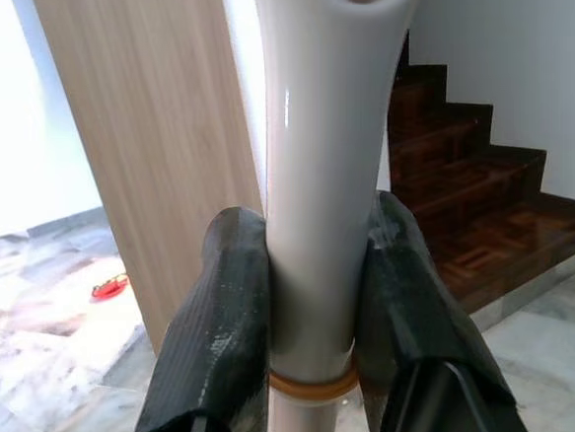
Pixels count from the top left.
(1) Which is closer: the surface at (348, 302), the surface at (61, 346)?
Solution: the surface at (348, 302)
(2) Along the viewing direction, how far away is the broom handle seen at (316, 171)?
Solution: 6.6 cm
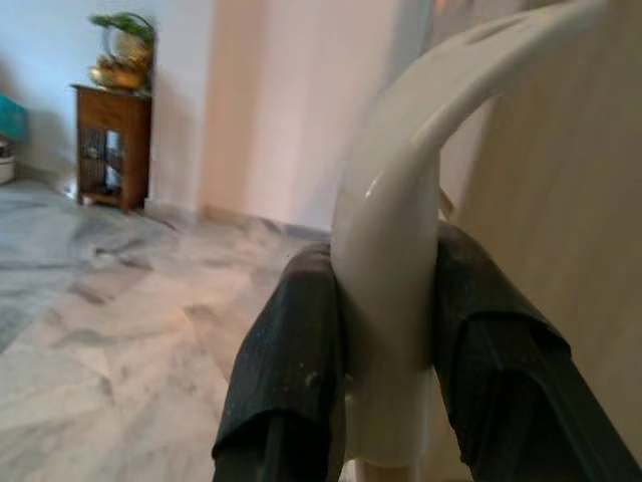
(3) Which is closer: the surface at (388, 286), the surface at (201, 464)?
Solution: the surface at (388, 286)
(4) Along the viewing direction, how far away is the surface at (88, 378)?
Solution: 108.8 cm
